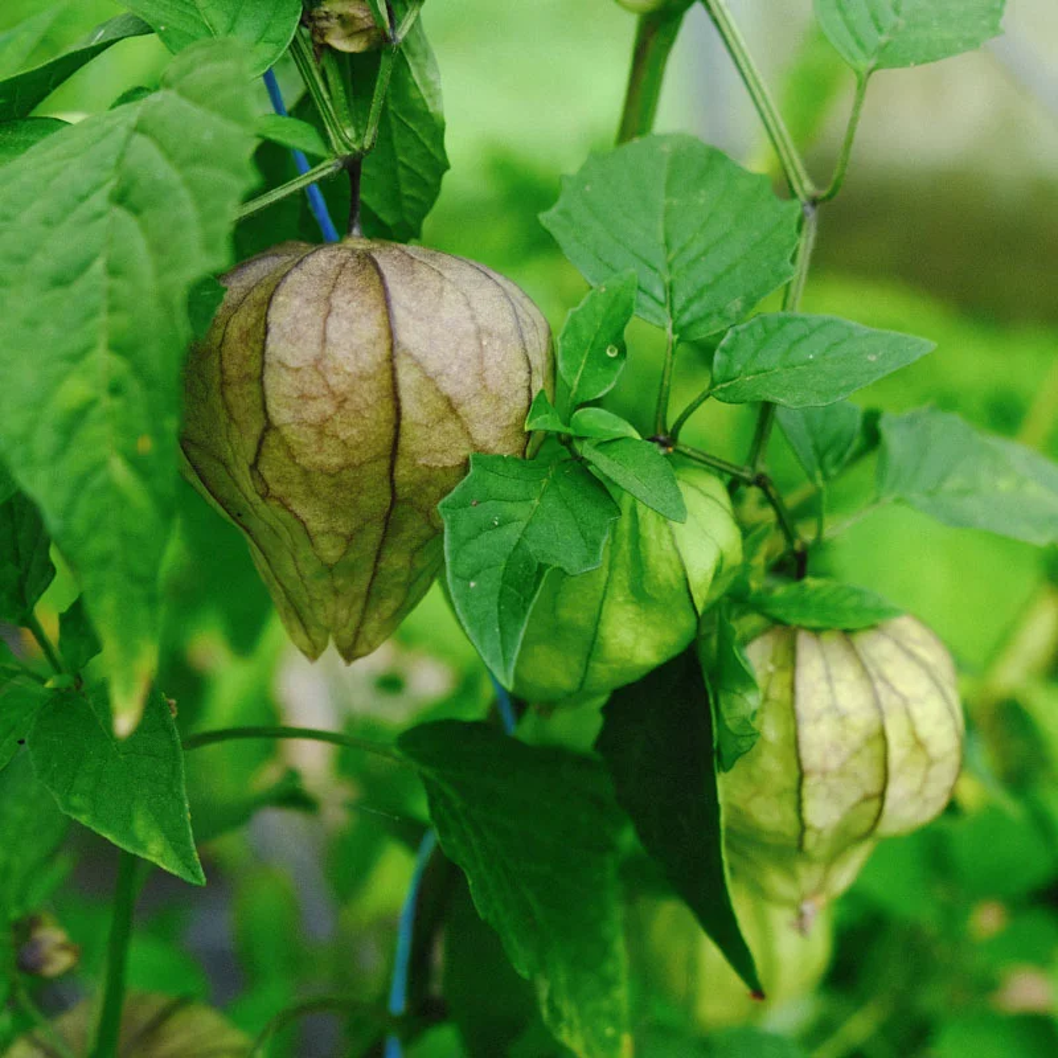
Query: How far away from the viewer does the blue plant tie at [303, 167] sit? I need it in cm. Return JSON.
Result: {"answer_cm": 23.6}
